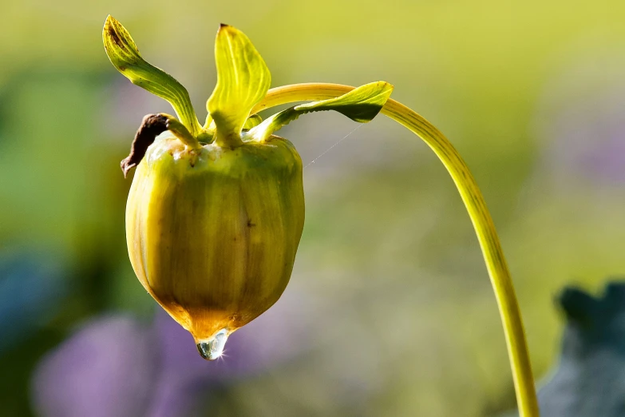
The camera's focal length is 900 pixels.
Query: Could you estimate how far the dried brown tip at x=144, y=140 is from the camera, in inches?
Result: 4.2 inches
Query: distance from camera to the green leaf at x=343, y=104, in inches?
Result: 4.5 inches
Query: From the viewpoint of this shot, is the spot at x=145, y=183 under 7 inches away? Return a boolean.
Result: true
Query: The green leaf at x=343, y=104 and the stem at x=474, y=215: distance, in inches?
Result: 1.1 inches
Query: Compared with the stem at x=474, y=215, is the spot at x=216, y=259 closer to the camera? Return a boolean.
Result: true
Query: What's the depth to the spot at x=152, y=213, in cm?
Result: 10.7 centimetres
